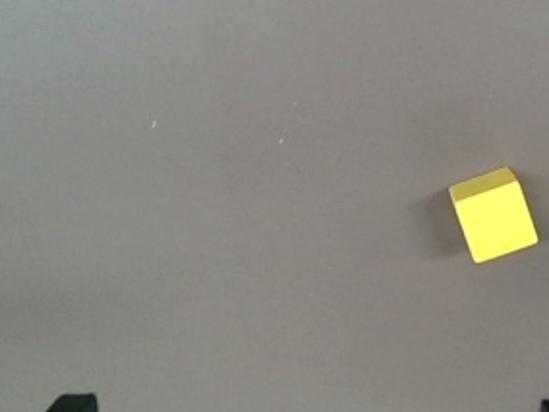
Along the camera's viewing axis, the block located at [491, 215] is 52.7 centimeters out.
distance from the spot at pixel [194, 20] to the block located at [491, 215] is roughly 26.4 centimeters
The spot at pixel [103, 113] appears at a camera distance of 59.4 centimeters.
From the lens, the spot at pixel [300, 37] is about 55.6 centimeters away.
